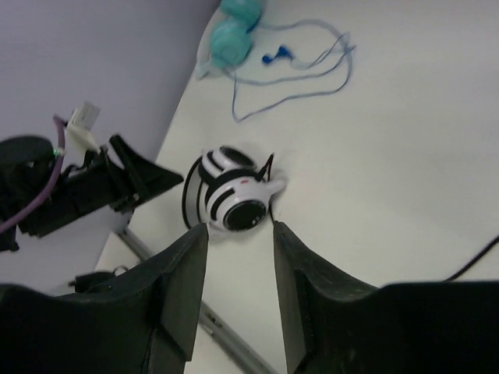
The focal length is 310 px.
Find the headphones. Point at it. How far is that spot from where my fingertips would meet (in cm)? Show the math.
Where the fingertips would meet: pixel (240, 229), depth ~ 14.9 cm
Headphones: pixel (235, 202), depth ~ 42.1 cm
Ahead = object depth - fingertip depth = 42.1 - 14.9 = 27.2 cm
Right of the fingertips ~ -1.6 cm
Down from the fingertips ~ 0.0 cm
Distance = sqrt(ahead**2 + right**2 + down**2) = sqrt(27.2**2 + (-1.6)**2 + 0.0**2) = 27.2 cm
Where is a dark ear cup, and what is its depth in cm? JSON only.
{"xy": [236, 173], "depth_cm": 43.9}
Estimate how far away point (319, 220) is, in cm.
42.0
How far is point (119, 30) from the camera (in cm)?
70.2
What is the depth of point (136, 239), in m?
0.73
